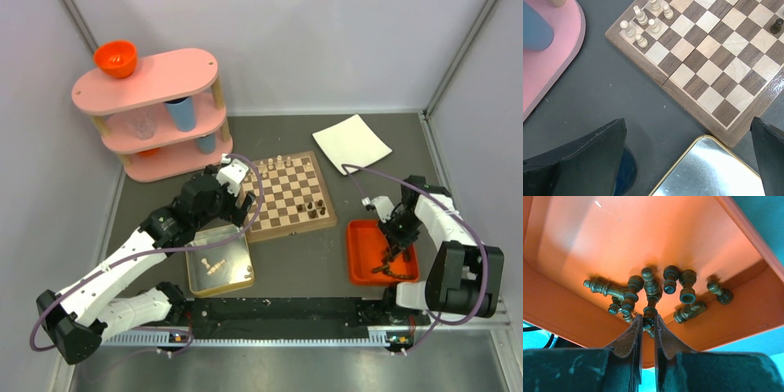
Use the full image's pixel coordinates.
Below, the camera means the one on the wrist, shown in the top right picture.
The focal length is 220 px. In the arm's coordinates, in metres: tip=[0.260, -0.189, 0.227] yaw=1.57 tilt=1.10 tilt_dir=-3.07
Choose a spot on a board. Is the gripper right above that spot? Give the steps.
Board: at (728, 44)
Where the gripper would land: (704, 135)
Error right in the image ≈ 0.038 m
Error up in the image ≈ 0.140 m
Image right, in the arm's axes = (cos(yaw), sin(yaw)) = (cos(1.57), sin(1.57)) = (0.001, 1.000)
Image up, in the arm's axes = (-sin(yaw), cos(yaw)) = (-1.000, 0.001)
Move = error right × image right + error up × image up = 0.038 × (0.001, 1.000) + 0.140 × (-1.000, 0.001) = (-0.140, 0.038) m
Goal = tip + move = (0.260, -0.189) + (-0.140, 0.038) = (0.120, -0.151) m
Distance to move = √((-0.140)² + 0.038²) = 0.145 m
Lined up (within 0.02 m)? 0.145 ≥ 0.02, so no
